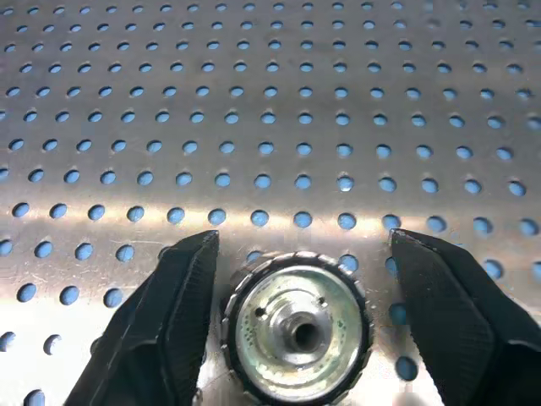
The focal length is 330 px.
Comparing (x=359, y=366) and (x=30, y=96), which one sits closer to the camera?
(x=359, y=366)

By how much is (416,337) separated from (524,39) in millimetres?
177

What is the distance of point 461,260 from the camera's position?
0.245 ft

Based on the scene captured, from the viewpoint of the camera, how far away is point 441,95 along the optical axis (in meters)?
0.153

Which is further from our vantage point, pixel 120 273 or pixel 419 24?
pixel 419 24

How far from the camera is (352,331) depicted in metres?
0.089

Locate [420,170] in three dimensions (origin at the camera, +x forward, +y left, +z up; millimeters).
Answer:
(132, -62, 12)

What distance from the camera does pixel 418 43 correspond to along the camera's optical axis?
17.1cm

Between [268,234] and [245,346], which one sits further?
[268,234]

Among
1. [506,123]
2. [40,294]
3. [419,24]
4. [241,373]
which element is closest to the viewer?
[241,373]

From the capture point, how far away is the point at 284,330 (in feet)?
0.285

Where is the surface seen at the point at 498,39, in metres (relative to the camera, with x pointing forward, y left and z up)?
(0.172, -0.121, 0.084)

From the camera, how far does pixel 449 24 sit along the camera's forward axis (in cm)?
17.8

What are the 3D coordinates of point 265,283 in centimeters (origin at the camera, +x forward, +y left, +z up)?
(9.2, 0.0, -2.3)

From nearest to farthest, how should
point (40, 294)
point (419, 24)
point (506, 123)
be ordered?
point (40, 294)
point (506, 123)
point (419, 24)

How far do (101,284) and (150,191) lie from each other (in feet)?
0.126

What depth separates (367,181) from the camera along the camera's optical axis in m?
0.130

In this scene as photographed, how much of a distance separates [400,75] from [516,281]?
0.102 meters

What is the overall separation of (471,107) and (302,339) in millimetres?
130

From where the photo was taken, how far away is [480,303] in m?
0.064

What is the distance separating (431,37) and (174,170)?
148 mm

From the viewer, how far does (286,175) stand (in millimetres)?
133

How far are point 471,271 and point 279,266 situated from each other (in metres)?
0.046
